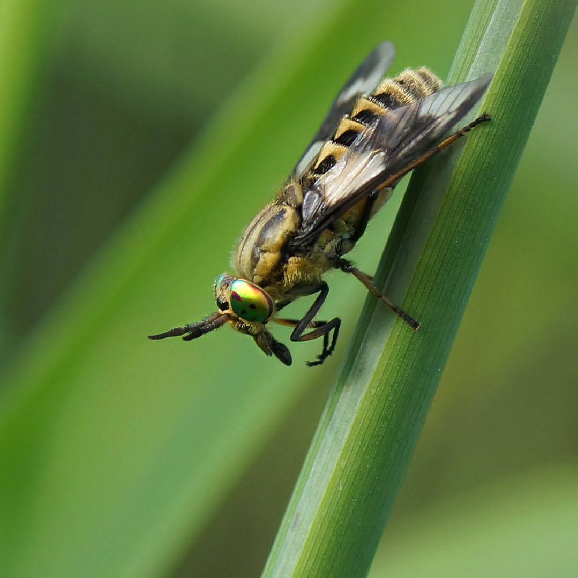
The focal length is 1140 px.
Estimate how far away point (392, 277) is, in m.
0.026
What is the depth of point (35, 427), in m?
0.032
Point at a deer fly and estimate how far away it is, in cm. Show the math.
Location: (335, 202)
Endpoints: (189, 339), (429, 72)
Span in pixels = sqrt((429 - 189)^2 + (339 - 72)^2) = 359 px
Real span: about 1.1 cm
Distance = focal length * real span / span in pixels = 1140 * 1.1 / 359 = 3.5 cm
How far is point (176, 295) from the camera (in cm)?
3.4
